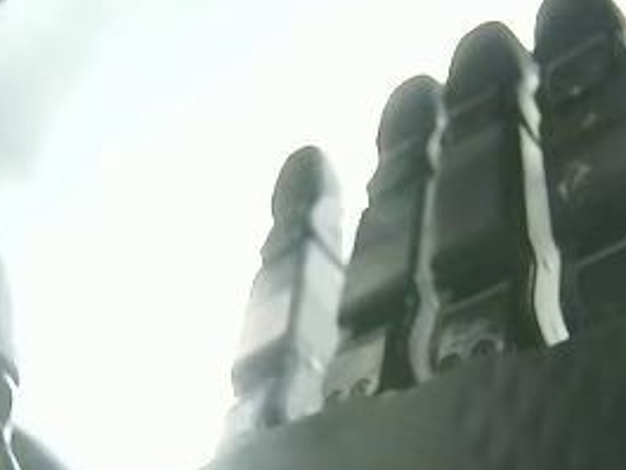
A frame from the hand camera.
**Question:** Which is at less depth: point x=187, y=246 or point x=313, y=17?
**Answer:** point x=313, y=17

**Question:** Say the depth of point x=173, y=211. I need it in metres.
**Answer:** 0.475 meters

**Question:** How far is point x=140, y=291 from where the picture was taken? I need it in metres.
**Answer:** 0.514 meters

**Question:** What's the camera depth reading for point x=72, y=263? I need it in metres.
**Answer:** 0.521 meters

**Question:** From the camera, how far is point x=41, y=81? I need it in metres.
**Answer:** 0.467 meters

**Question:** Next, the distance between point x=41, y=81 and point x=313, y=17. I need it in metres.
**Answer:** 0.177 meters

**Question:** what depth is point x=204, y=282 at
I need it in metres.
**Answer:** 0.492 meters

